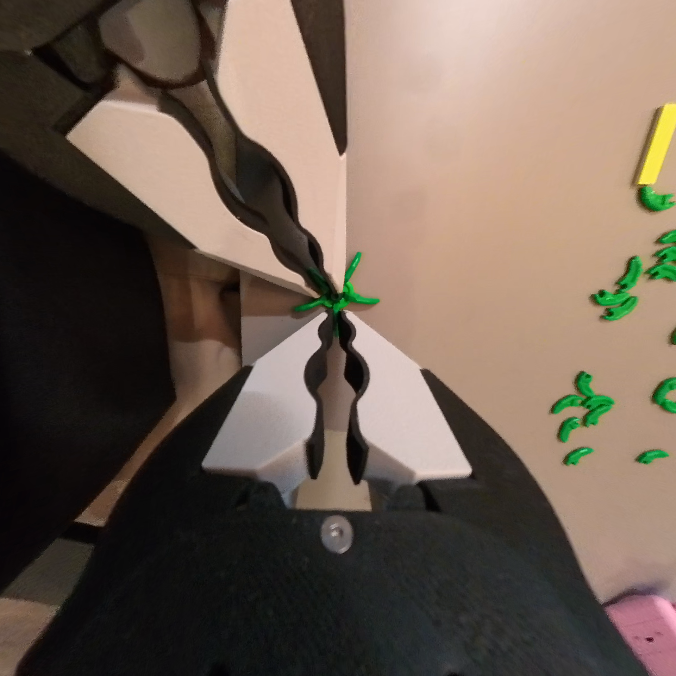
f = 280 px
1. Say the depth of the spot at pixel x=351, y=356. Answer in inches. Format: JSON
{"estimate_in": 4.1}
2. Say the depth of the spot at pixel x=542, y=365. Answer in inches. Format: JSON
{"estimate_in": 6.8}
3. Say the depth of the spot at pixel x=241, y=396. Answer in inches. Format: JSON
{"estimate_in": 3.3}
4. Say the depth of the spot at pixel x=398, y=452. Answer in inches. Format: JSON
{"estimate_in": 2.7}
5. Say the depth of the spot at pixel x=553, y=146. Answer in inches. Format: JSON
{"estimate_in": 5.4}
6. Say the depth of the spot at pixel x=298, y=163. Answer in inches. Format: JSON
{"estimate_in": 3.6}
